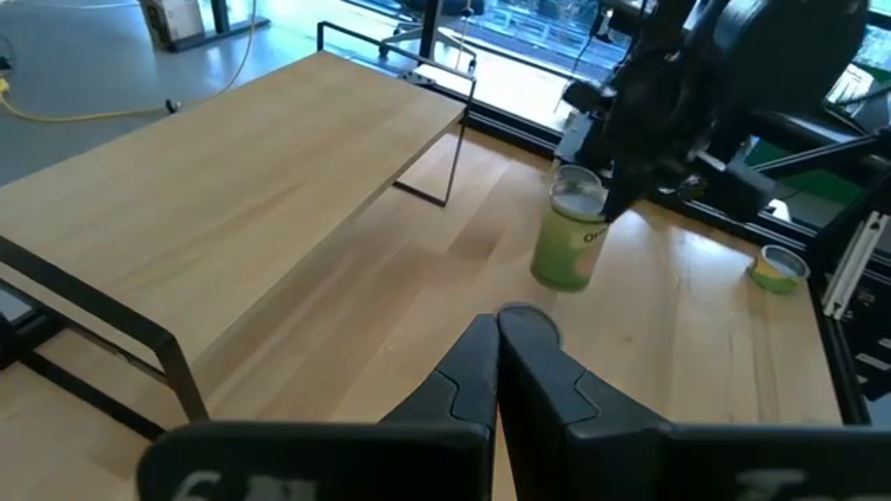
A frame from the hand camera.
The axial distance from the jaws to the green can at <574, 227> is 0.346 metres.
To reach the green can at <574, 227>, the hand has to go right.
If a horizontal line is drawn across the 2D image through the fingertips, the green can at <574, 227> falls above it.
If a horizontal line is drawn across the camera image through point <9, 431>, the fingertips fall above it.
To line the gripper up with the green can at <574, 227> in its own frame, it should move 0.116 metres to the right and 0.075 metres down.
